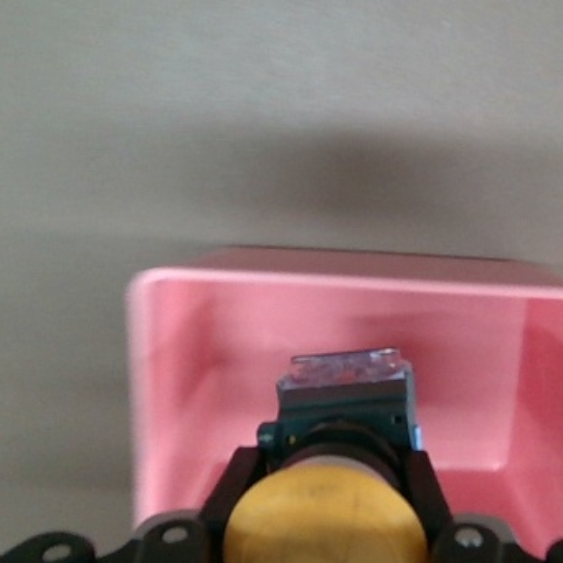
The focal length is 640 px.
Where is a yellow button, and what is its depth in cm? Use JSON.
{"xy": [326, 545], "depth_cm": 11.6}
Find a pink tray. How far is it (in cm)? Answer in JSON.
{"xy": [509, 347], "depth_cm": 26.4}
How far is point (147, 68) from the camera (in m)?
0.235
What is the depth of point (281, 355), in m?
0.258
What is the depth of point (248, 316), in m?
0.254
